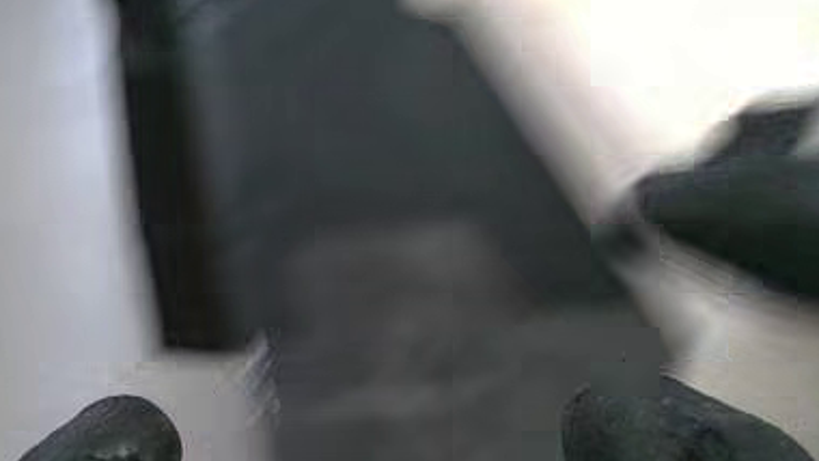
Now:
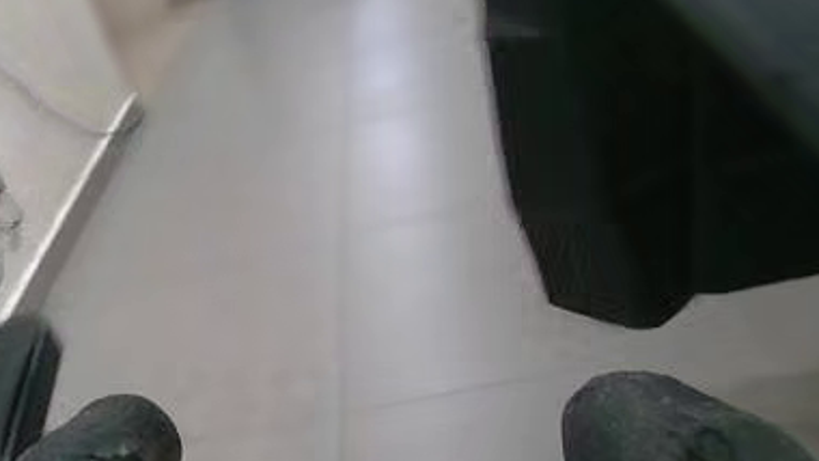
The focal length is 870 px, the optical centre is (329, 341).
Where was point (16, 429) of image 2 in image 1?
out of view
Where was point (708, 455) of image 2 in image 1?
on the gripper
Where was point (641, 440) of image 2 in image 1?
on the gripper
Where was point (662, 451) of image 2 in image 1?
on the gripper
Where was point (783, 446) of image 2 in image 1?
on the gripper
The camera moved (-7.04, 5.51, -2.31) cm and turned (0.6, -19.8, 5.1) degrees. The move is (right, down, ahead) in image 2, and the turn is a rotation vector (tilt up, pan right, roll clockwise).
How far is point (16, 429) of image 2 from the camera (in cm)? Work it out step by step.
In image 1: out of view, so can't triangulate
Estimated depth ≈ 78.4 cm
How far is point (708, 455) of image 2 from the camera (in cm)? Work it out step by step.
In image 1: it moves with the camera, so can't triangulate
Estimated depth ≈ 7.3 cm
